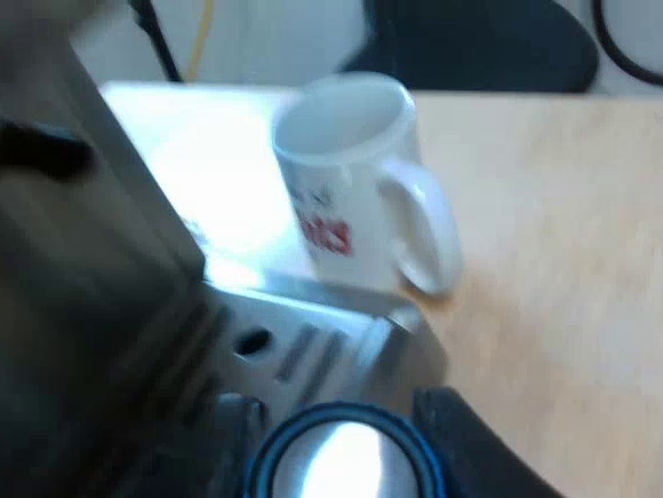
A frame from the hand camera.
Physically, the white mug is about 5 in in length.
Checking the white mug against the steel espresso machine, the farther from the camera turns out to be the white mug.
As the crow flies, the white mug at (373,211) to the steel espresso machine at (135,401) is 6 in.
